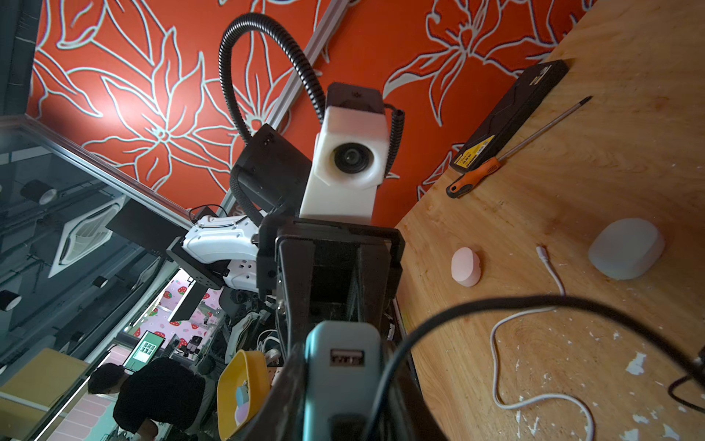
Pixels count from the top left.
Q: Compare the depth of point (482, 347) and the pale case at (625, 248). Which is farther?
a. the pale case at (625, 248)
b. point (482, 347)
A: b
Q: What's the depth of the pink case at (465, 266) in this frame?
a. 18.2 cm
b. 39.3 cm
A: b
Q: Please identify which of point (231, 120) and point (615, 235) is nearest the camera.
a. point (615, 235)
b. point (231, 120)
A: a
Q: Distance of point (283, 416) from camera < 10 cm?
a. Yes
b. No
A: a
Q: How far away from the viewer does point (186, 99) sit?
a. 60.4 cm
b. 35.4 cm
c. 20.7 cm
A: a
